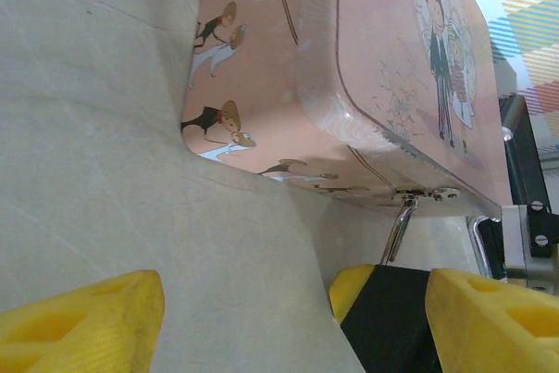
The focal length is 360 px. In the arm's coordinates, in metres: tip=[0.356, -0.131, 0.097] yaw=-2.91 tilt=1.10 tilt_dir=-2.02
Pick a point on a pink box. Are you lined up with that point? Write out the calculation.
Pink box: pixel (342, 81)
Where the gripper would land if lowered straight down: (137, 282)
Gap right in the picture ≈ 0.013 m
Gap up in the picture ≈ 0.062 m
Picture right, in the arm's axes = (cos(yaw), sin(yaw)) = (cos(-2.91), sin(-2.91)) = (-0.973, -0.230)
Picture up, in the arm's axes = (-sin(yaw), cos(yaw)) = (0.230, -0.973)
Move = gap right × picture right + gap up × picture up = 0.013 × (-0.973, -0.230) + 0.062 × (0.230, -0.973) = (0.002, -0.063) m
New position = tip + move = (0.356, -0.131) + (0.002, -0.063) = (0.358, -0.194) m
Distance to move = √(0.002² + (-0.063)²) = 0.063 m
Lined up (within 0.02 m)? 0.063 ≥ 0.02, so no
